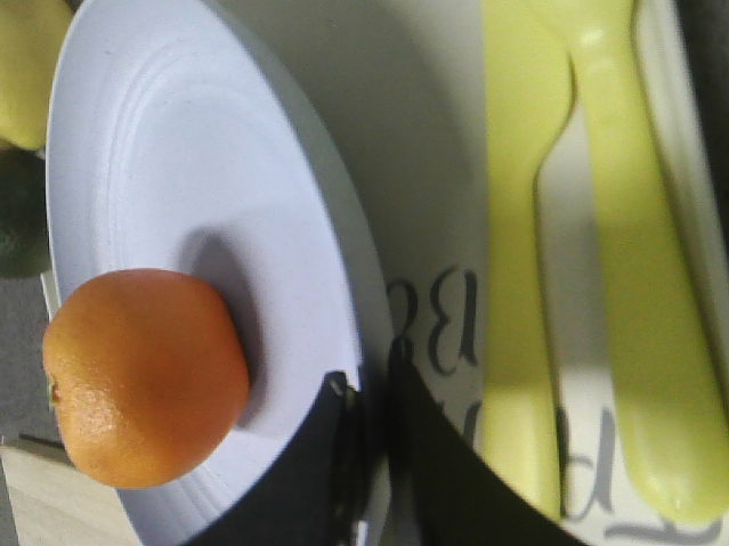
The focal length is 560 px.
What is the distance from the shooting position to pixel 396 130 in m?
0.169

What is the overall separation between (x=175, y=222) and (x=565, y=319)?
146 millimetres

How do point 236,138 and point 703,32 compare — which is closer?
point 703,32

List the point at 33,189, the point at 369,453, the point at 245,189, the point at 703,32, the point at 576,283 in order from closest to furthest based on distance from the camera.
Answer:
the point at 369,453 < the point at 703,32 < the point at 576,283 < the point at 245,189 < the point at 33,189

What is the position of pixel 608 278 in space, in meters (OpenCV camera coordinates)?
(0.056, 0.001, 0.130)

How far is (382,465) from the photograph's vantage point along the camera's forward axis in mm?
93

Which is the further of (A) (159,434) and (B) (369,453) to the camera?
(A) (159,434)

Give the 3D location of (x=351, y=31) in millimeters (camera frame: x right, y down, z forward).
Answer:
(-4, -76, 176)

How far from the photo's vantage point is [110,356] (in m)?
0.164

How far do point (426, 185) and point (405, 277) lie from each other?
0.096 feet

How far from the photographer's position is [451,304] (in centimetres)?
16.3

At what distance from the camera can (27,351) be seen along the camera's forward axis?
1.438ft

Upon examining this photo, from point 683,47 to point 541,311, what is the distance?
6.6 cm

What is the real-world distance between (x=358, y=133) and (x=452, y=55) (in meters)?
0.040

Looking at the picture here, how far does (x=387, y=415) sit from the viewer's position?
10.0cm

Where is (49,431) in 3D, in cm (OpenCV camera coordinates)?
(-23.7, 11.9, 42.8)

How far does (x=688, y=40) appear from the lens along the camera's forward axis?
0.119 m

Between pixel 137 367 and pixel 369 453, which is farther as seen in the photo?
pixel 137 367

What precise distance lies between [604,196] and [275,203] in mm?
90

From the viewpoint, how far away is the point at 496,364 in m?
0.151

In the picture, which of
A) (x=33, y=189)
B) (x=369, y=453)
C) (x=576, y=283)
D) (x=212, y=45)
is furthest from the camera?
(x=33, y=189)

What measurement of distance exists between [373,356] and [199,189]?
116 millimetres

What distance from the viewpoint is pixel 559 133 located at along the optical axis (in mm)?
135
